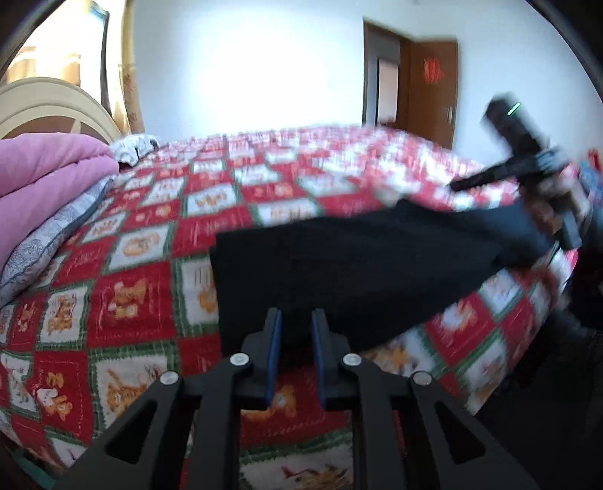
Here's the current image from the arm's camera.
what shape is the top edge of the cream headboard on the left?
curved, like an arch

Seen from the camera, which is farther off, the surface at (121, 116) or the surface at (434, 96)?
The surface at (434, 96)

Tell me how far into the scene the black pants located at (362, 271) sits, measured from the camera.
About 18.3 cm

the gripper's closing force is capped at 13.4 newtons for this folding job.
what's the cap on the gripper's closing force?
13.4 newtons

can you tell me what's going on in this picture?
a dark piece of clothing is laid out on a bed with a red and white patterned cover, with black gripper jaws in front and someone holding another black device on the right.

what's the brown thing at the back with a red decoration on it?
an open door

